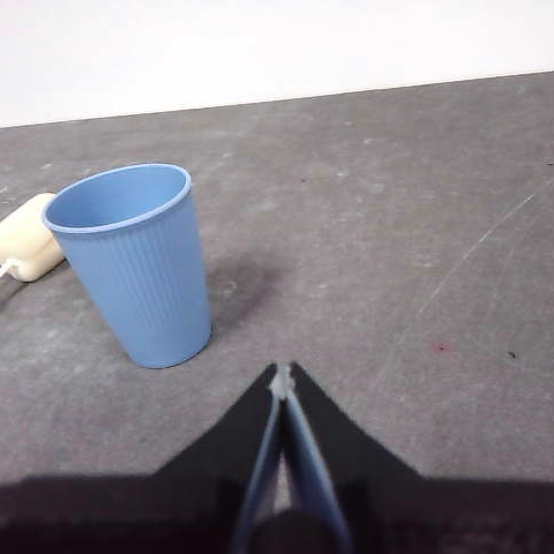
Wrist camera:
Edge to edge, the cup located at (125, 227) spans 6.6 centimetres.
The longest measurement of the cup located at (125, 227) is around 11.8 centimetres.
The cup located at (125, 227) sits 24.1 centimetres from the camera.
